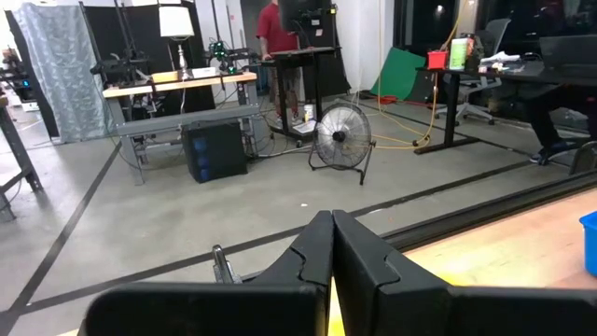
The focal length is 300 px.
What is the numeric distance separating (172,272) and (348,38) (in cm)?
423.6

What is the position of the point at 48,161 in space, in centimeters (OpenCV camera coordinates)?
(-286.8, -11.7, 338.1)

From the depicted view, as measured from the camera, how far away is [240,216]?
2023 mm

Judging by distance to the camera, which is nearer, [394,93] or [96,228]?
[96,228]

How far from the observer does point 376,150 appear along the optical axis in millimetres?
2885

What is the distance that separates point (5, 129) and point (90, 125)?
162.7cm

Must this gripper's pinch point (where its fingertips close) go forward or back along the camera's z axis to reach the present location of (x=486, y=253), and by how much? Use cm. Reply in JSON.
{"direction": "forward", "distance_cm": 22.7}

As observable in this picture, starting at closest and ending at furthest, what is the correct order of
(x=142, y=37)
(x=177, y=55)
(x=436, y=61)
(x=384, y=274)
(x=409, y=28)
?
(x=384, y=274) < (x=436, y=61) < (x=177, y=55) < (x=142, y=37) < (x=409, y=28)

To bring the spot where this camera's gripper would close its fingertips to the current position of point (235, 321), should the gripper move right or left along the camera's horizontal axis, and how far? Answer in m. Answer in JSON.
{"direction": "left", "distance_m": 0.018}

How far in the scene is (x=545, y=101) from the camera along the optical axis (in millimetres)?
2119

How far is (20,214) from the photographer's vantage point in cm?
230.0

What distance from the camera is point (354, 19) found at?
4.477 metres

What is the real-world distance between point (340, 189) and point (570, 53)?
5.253 feet

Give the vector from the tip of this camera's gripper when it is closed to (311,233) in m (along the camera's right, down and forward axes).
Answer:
(-0.007, -0.002, -0.026)

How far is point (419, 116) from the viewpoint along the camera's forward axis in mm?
3806

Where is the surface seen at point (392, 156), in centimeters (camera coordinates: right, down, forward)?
(82.4, -13.6, 273.3)

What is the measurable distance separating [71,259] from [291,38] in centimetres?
263.0

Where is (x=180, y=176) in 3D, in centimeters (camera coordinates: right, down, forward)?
(-108.1, 5.0, 269.8)

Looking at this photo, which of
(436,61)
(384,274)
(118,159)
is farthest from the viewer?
(118,159)

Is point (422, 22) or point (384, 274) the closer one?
point (384, 274)

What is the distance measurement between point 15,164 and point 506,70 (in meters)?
3.985

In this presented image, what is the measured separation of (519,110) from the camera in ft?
10.863

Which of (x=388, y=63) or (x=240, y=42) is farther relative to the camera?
(x=388, y=63)

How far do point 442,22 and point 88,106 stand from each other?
4.572m

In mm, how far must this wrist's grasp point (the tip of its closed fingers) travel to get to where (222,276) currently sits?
218

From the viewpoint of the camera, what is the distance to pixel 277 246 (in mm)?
1692

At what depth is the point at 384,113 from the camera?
13.420 feet
